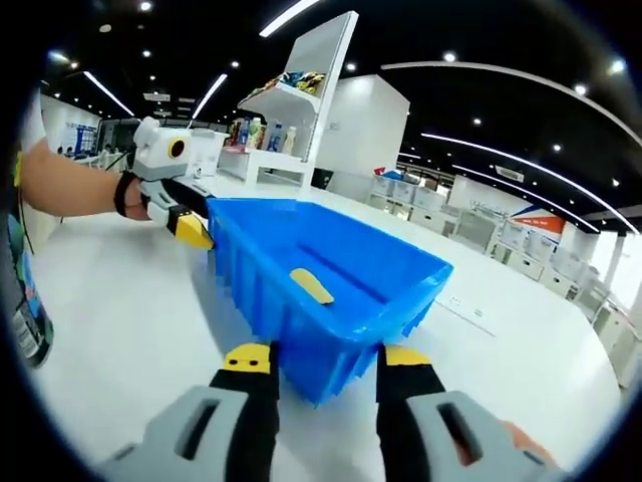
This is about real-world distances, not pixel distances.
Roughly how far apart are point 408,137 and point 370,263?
5.944 m

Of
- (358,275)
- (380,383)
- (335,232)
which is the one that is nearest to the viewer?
(380,383)

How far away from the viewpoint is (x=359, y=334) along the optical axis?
7.4 cm

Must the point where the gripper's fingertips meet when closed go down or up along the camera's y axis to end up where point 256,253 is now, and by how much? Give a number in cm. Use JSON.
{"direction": "up", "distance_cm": 4.8}

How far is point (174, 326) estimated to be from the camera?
12.1 centimetres

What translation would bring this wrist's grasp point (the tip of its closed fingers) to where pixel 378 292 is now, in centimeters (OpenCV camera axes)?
(4.1, 0.2, 10.1)

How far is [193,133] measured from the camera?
76.1cm

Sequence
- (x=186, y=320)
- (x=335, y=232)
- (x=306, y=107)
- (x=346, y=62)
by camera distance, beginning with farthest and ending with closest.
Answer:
(x=346, y=62), (x=306, y=107), (x=335, y=232), (x=186, y=320)

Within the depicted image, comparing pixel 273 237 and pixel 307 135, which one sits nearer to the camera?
pixel 273 237

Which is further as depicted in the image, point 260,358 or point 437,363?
point 437,363

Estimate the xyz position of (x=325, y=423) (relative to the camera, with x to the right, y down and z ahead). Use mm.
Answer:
(-4, 107, 90)

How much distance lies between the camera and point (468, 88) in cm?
207.9

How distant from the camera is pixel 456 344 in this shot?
0.178 metres

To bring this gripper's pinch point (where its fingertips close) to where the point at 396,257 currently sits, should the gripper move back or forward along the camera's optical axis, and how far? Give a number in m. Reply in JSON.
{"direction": "forward", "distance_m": 0.089}

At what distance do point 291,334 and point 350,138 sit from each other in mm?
2991

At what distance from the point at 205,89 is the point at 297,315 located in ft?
20.111

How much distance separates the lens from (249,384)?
0.199 ft

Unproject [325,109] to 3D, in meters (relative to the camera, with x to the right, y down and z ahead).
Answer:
(-0.037, -0.755, 1.045)

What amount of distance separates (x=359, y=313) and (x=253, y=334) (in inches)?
3.96

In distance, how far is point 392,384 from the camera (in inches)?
2.57

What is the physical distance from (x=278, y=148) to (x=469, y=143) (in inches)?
185.13

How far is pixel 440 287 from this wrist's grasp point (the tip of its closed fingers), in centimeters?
7.4

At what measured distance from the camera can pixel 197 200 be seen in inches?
9.50

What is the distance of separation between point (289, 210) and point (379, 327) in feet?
0.773

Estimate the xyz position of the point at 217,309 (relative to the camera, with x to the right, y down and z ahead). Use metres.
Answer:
(-0.100, 0.059, 0.158)

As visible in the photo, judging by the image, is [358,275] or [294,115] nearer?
[358,275]

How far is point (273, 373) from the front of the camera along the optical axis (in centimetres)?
7.2
